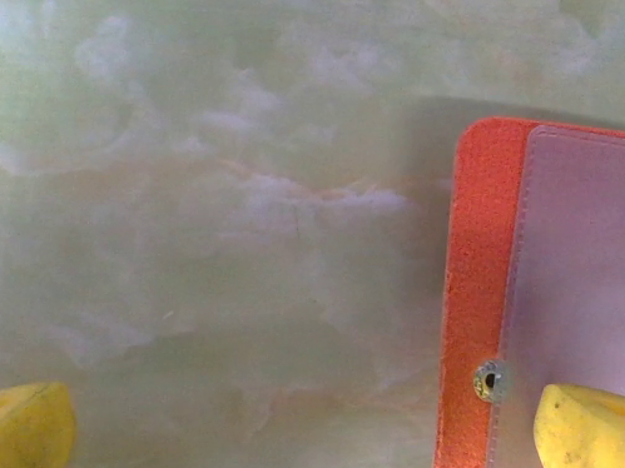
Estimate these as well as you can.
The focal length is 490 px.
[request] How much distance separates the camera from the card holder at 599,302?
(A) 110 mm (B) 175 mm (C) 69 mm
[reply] (A) 110 mm
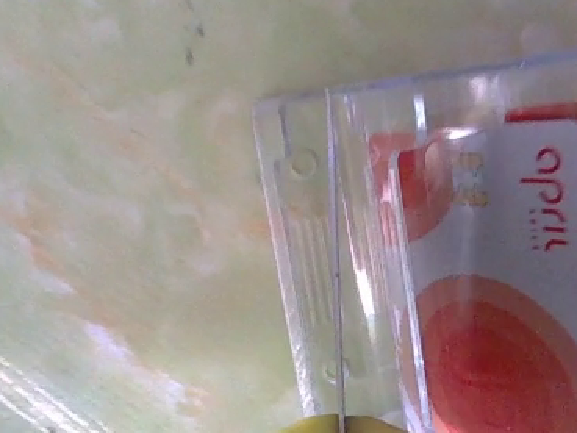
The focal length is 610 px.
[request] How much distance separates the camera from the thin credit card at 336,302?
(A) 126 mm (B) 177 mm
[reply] (B) 177 mm
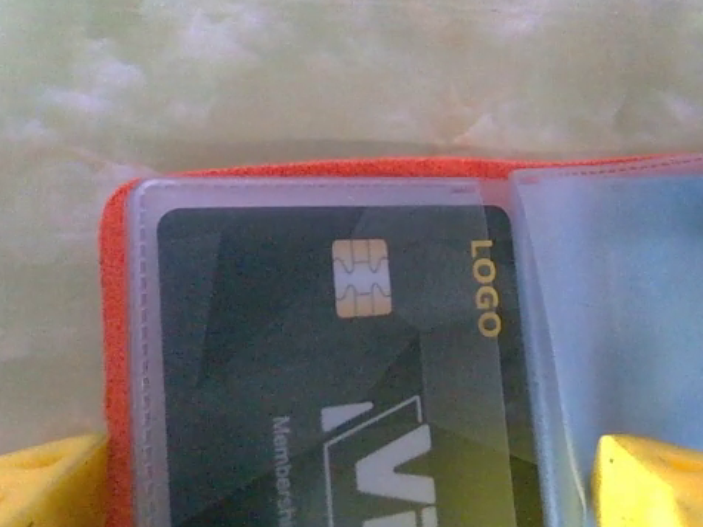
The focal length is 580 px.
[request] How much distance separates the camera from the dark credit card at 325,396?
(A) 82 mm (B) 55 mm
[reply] (A) 82 mm
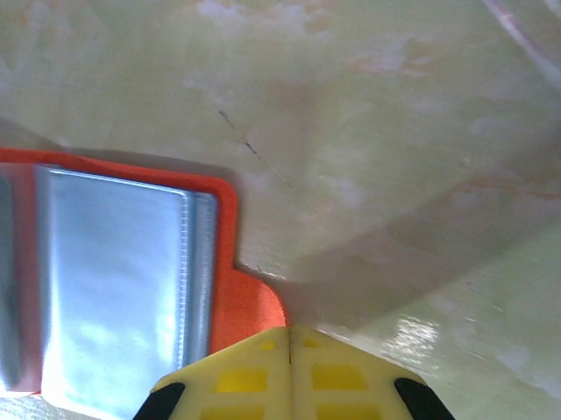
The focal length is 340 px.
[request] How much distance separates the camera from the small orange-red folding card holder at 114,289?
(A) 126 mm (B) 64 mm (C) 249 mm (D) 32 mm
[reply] (A) 126 mm
